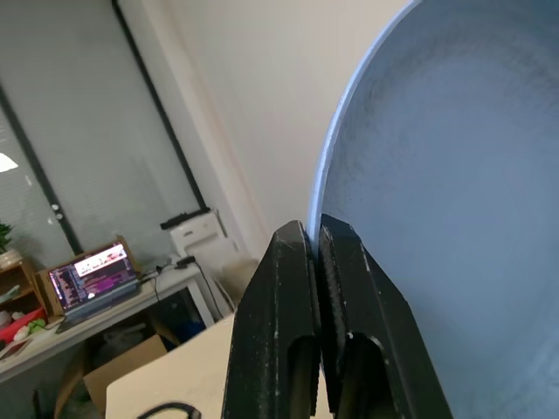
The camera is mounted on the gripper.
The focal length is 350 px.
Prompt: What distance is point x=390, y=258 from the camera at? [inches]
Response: 4.7 inches

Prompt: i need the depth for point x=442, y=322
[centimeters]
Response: 12.9 centimeters

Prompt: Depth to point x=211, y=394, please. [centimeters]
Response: 47.9 centimeters

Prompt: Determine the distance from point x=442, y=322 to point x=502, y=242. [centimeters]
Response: 4.3 centimeters

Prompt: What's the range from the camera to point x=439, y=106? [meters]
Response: 0.129 meters

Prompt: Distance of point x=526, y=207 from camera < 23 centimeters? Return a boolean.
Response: true

